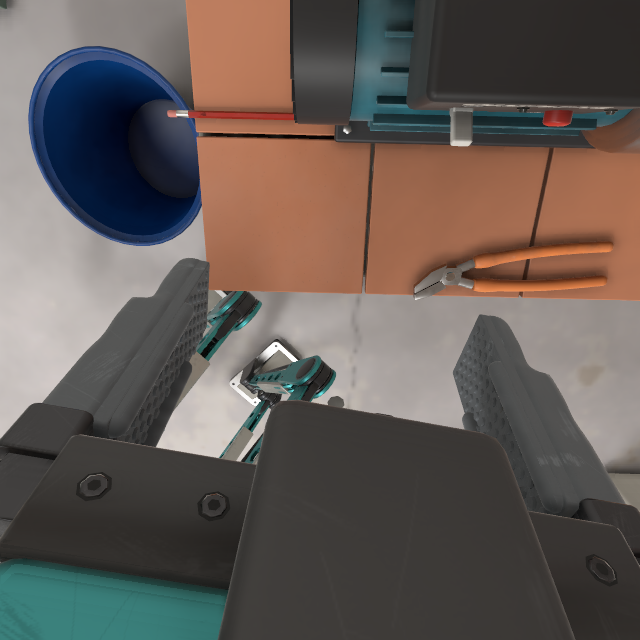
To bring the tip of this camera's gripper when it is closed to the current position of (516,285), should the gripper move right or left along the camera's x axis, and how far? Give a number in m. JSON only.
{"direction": "right", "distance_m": 0.240}

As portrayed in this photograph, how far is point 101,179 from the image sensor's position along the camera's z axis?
93.4 cm

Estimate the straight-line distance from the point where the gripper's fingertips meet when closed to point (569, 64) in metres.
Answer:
0.22

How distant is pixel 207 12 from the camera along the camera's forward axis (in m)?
0.45

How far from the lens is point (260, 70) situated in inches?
18.49

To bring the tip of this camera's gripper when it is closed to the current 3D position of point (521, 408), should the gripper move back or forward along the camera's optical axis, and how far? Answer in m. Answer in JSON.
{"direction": "back", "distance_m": 0.045}

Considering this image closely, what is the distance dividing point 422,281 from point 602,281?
0.737ft

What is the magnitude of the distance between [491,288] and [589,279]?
0.402ft

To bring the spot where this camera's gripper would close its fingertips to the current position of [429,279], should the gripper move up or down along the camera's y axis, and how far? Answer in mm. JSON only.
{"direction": "up", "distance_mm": 51}

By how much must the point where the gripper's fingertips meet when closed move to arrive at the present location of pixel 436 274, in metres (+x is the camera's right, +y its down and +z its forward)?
(0.139, -0.057, 0.383)

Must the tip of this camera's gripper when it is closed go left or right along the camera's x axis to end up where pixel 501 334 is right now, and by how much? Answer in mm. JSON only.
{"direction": "right", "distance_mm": 53}

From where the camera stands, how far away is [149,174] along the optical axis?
1.08 meters

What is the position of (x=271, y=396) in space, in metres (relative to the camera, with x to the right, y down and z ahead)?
(-0.134, 0.211, 1.194)

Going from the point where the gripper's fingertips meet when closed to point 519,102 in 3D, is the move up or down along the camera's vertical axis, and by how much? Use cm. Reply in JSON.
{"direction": "up", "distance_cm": 13.2}

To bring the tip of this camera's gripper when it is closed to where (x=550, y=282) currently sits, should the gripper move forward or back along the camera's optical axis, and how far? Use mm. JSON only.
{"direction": "forward", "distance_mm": 386}

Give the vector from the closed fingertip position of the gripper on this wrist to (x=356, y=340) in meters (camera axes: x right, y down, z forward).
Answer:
(0.099, 0.059, 1.096)

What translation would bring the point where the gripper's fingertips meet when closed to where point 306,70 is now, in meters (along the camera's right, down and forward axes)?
(-0.017, -0.187, 0.167)

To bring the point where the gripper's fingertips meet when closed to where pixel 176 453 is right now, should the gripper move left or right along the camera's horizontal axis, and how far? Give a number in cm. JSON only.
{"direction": "left", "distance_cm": 3.0}

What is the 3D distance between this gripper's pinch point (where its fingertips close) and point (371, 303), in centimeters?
106.2
